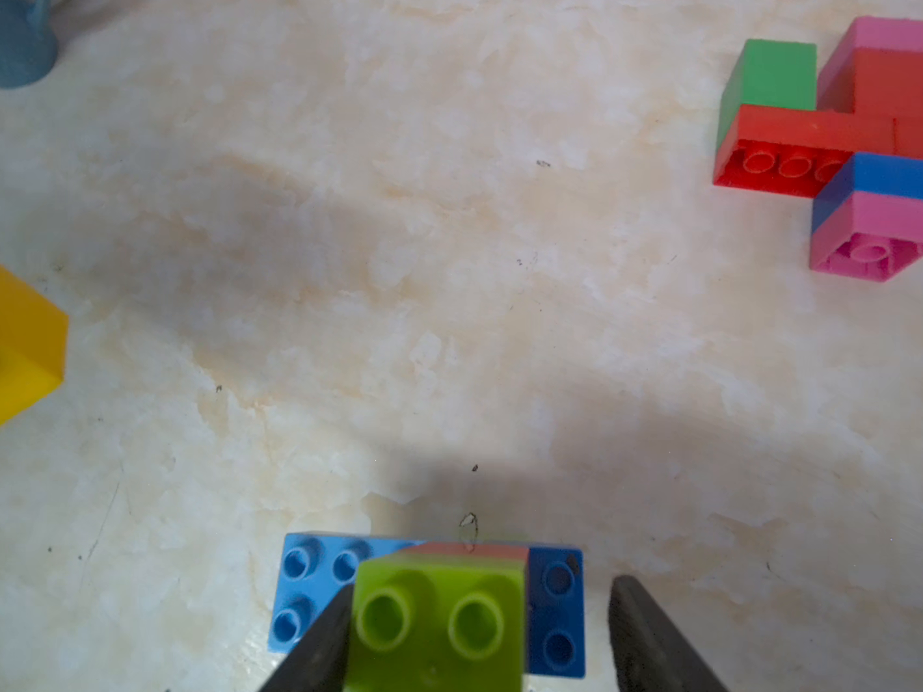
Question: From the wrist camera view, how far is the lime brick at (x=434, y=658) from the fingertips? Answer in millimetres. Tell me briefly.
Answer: approx 24 mm

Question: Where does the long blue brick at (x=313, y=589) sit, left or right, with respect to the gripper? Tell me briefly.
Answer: Left, judging by the image.

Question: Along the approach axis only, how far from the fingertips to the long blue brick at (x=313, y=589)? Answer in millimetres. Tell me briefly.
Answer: It's 22 mm.

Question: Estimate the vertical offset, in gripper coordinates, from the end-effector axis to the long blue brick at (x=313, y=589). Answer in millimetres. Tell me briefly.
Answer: The gripper should go 24 mm down.

